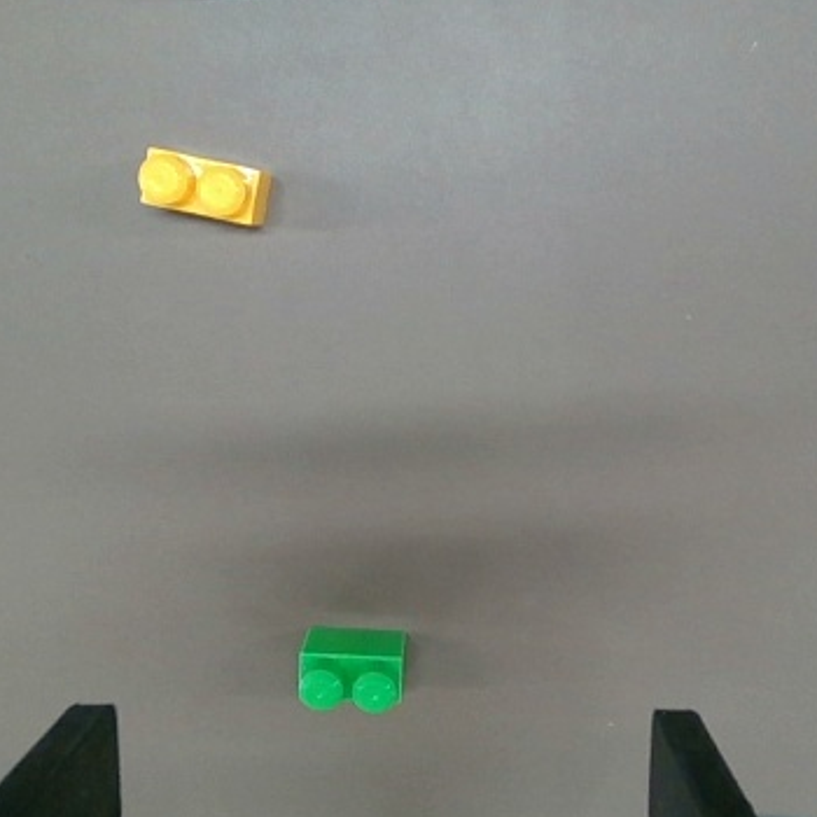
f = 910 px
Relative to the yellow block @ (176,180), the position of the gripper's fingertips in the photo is lower.
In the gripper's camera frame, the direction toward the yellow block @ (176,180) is up.
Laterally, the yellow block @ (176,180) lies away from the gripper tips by 13.3 cm left.
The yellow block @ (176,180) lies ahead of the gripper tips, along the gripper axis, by 32.8 cm.
